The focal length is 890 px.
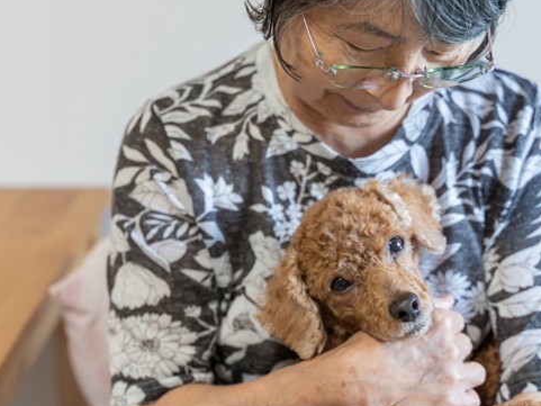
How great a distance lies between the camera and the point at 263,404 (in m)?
1.07

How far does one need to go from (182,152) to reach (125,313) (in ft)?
0.72

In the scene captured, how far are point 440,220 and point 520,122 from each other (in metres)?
0.17

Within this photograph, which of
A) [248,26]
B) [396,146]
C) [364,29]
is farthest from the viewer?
[248,26]

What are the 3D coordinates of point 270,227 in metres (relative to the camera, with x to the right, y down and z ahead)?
(0.00, 0.03, 1.12)

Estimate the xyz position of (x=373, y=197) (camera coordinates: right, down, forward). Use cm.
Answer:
(12, -1, 100)

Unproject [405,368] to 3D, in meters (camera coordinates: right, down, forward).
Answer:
(0.16, 0.19, 1.04)

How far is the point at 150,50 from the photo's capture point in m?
1.66

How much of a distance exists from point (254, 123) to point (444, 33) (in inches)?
12.5

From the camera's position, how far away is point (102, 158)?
177 centimetres

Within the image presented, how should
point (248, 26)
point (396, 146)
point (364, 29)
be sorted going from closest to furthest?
point (364, 29), point (396, 146), point (248, 26)

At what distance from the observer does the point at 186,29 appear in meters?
1.63

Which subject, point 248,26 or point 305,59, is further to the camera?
point 248,26

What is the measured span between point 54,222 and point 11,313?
0.30m

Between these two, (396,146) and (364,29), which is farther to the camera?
(396,146)

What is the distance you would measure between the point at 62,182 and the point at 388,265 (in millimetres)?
1003

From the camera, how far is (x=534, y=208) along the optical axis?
3.74 feet

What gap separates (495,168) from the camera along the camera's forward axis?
1.15 meters

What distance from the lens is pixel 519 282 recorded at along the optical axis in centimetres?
113

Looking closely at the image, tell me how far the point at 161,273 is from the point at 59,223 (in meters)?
0.63

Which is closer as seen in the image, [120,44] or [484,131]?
[484,131]

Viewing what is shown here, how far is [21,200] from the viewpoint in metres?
1.78

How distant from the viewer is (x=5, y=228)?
5.56 ft
